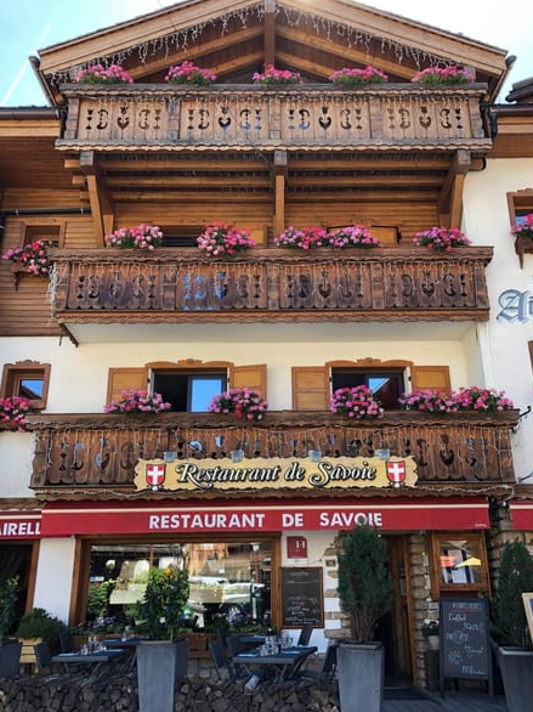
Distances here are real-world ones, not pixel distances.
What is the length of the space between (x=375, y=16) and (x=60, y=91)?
21.4 ft

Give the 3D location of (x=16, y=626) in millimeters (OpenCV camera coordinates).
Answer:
(-4407, 4762, 11884)

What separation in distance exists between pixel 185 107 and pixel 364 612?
9959 mm

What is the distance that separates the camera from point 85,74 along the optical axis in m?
13.3

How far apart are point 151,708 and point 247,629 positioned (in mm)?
4124

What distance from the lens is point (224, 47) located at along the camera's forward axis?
1460cm

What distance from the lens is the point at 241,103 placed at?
43.4 feet

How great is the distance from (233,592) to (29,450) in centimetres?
462

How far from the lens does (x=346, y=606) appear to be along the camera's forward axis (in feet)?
25.0

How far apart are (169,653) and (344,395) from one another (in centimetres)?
561

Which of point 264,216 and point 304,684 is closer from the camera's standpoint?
point 304,684

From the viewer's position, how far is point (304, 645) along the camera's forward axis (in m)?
10.2

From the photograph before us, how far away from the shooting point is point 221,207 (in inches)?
567

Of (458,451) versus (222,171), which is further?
(222,171)

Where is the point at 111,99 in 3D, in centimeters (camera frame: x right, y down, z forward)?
(-301, -498, 1319)

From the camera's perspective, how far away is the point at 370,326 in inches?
509

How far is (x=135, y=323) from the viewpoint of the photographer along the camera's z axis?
1260cm

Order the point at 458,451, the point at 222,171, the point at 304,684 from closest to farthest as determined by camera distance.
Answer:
the point at 304,684, the point at 458,451, the point at 222,171

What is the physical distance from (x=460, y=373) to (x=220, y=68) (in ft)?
27.6

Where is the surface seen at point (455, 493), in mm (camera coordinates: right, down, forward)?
(3167, 2305, 11216)

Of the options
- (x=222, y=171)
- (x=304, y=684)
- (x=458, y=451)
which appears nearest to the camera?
(x=304, y=684)

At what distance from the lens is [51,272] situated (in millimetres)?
13322

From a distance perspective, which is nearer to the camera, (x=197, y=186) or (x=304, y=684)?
(x=304, y=684)
